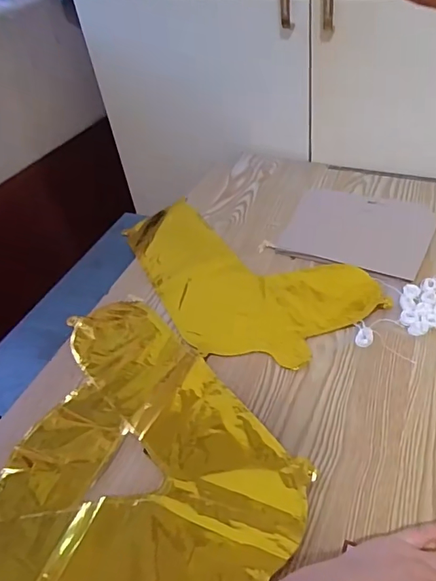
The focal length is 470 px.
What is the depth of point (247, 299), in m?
0.63
